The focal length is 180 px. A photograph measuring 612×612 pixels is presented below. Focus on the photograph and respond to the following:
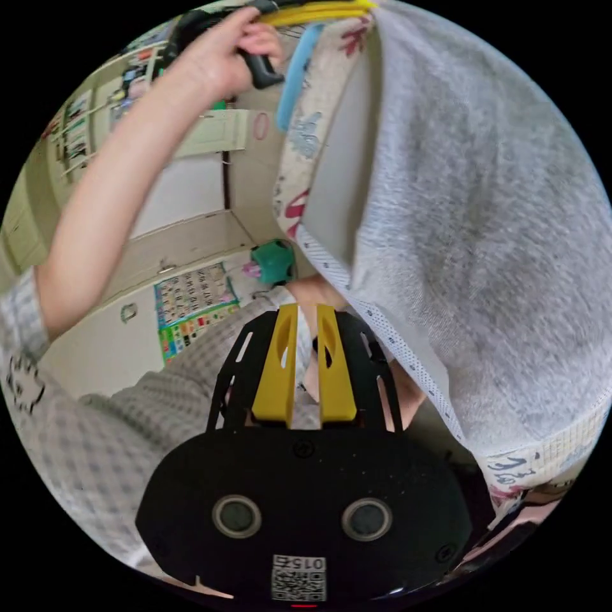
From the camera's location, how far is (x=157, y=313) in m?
1.164

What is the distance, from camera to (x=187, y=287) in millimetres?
1338

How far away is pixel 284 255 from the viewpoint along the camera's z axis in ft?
3.694
